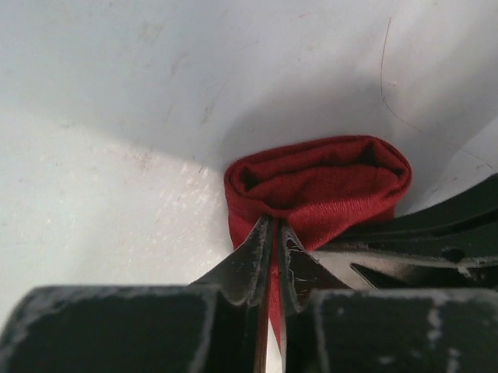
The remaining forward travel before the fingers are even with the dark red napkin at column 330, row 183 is 0.6 in.
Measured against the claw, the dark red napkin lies right.
